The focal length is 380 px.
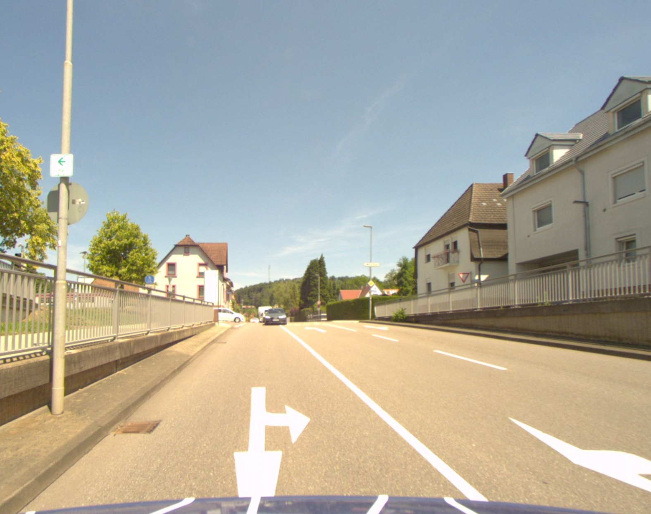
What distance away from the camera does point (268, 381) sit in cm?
763

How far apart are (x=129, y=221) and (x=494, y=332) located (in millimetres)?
25710

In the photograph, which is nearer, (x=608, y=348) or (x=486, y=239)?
(x=608, y=348)

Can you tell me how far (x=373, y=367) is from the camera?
936cm

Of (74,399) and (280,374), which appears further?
(280,374)

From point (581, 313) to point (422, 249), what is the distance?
24812 mm

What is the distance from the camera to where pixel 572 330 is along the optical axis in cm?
1305

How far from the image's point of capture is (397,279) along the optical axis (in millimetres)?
50505

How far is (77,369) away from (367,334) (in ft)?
50.0

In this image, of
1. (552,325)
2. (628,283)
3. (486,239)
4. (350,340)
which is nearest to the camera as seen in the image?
(552,325)

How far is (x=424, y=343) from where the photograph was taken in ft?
47.9

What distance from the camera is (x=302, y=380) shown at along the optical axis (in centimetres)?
775

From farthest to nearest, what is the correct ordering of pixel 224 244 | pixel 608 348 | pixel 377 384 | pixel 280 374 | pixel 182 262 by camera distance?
1. pixel 224 244
2. pixel 182 262
3. pixel 608 348
4. pixel 280 374
5. pixel 377 384

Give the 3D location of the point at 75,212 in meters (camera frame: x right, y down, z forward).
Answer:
(-3.29, -0.60, 4.53)

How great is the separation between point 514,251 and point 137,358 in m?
23.7

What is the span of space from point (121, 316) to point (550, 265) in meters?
24.7

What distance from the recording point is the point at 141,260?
85.6ft

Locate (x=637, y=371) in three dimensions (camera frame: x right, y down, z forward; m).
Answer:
(6.50, 2.53, 9.17)

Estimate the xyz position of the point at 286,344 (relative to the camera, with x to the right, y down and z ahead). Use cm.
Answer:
(-165, 350, 1467)

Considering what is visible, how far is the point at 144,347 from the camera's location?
8489mm

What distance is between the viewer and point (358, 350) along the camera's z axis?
41.2 ft

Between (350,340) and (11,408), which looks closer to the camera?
(11,408)

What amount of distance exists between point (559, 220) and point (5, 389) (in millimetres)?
24926
